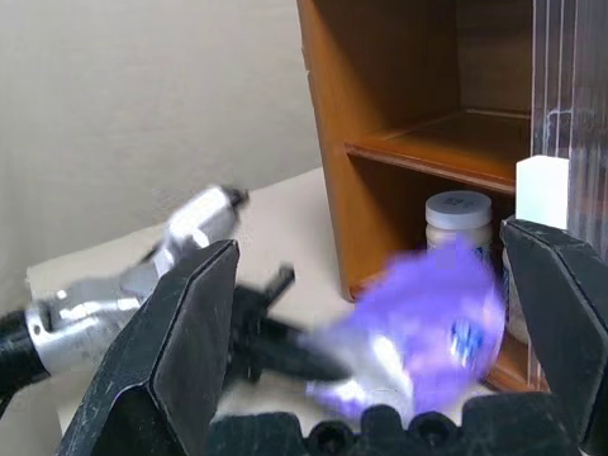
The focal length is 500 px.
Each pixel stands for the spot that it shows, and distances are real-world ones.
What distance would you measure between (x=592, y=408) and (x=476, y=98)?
521 mm

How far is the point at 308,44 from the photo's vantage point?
42.9 centimetres

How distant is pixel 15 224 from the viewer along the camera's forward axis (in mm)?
843

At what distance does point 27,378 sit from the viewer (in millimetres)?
354

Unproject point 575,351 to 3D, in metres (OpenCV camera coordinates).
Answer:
(0.042, 0.019, 0.077)

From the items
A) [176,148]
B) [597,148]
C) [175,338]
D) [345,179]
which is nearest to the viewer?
[175,338]

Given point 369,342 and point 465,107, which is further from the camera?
point 465,107

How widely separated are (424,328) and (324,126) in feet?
0.747

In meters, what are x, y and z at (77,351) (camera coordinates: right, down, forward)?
(-0.160, 0.087, 0.352)

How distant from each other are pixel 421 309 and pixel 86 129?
73.9cm

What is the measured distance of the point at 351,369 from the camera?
305 mm

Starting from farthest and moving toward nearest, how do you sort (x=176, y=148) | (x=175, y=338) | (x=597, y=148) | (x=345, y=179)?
(x=176, y=148), (x=345, y=179), (x=597, y=148), (x=175, y=338)

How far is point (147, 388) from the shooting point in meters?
0.068

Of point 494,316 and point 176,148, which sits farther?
point 176,148

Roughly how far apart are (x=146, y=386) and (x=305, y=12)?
40.5cm

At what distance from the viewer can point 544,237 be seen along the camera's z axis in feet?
0.304

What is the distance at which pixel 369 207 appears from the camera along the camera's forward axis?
1.663ft

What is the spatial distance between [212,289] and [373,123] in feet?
1.371

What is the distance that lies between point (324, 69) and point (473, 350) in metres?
0.270

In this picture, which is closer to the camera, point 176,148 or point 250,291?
point 250,291

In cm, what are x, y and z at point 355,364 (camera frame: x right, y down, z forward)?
(3.1, 8.3, 30.5)

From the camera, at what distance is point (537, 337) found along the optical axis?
9.2 cm

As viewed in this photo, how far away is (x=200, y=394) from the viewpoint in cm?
8.3
